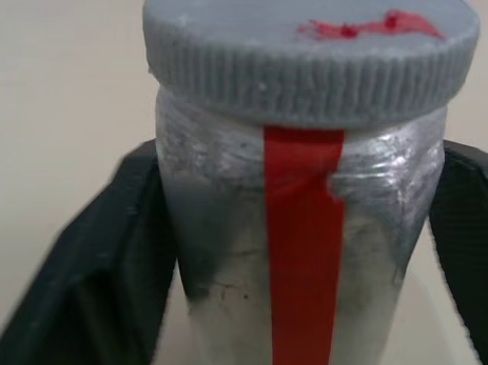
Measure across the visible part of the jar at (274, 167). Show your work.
Actual span ≈ 4.6 cm
Edge pixels: (160, 167), (441, 167)
Span in the image = 441 - 160 = 281 px
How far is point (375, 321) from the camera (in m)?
0.075
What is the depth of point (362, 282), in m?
0.067
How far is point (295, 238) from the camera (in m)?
0.061
